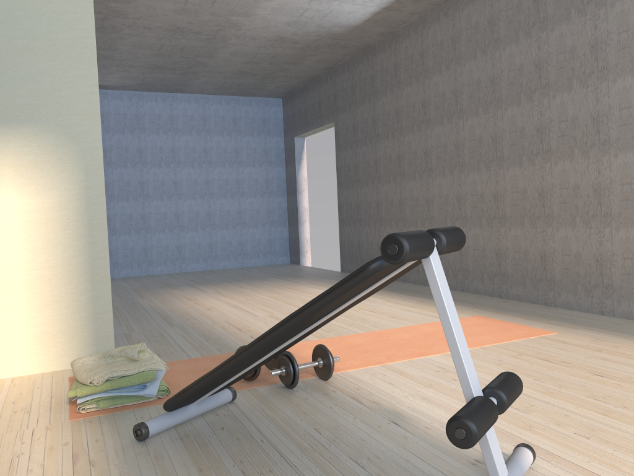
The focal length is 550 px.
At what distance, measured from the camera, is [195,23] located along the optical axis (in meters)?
5.49

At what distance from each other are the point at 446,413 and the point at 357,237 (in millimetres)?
4981

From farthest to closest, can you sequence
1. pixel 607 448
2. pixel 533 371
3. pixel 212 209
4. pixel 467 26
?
pixel 212 209, pixel 467 26, pixel 533 371, pixel 607 448

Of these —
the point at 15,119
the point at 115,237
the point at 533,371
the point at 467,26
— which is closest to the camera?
the point at 533,371

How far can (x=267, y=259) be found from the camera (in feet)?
30.0

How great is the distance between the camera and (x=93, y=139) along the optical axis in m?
3.12

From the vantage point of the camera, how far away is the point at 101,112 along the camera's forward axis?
802cm

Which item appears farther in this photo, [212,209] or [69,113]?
[212,209]

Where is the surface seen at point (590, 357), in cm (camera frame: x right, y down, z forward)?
(142, 62, 286)

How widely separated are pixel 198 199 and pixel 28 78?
18.6 ft

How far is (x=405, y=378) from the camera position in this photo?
2.64m

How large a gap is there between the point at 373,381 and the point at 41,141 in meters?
2.19

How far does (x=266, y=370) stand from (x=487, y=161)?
9.80 feet

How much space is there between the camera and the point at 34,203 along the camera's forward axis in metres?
3.00

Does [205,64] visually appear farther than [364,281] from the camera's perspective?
Yes

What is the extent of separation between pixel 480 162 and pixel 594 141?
1.17 meters

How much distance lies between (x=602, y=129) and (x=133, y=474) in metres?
3.61

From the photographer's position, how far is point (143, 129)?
8.27 m

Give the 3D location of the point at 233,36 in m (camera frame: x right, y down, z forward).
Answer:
(-0.90, -2.18, 5.94)

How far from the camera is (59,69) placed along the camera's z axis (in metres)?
3.04

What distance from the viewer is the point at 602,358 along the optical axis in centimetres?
282

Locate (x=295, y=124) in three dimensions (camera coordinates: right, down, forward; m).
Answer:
(-0.35, -1.80, 8.75)
